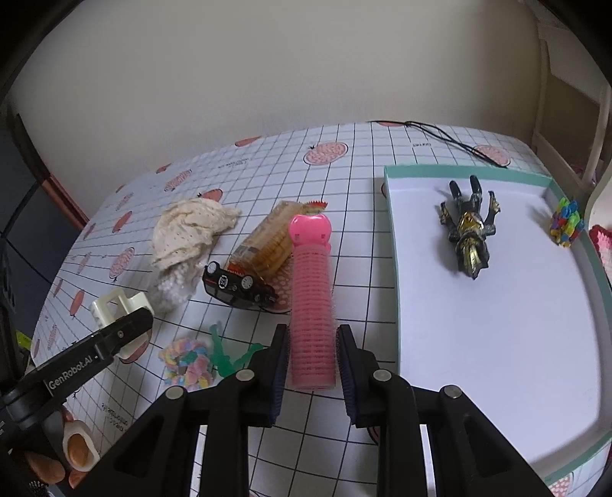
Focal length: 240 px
[request] If the image were rotated a full 360 degrees, which side would the pastel scrunchie be on, right or left? Answer in JSON.
[reply] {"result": "left"}
[request] A tight bounding box around the pink hair roller must grow to also include the pastel scrunchie. Which side edge has to be pushed outward, the left or right one? Answer in JSON.
[reply] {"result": "left"}
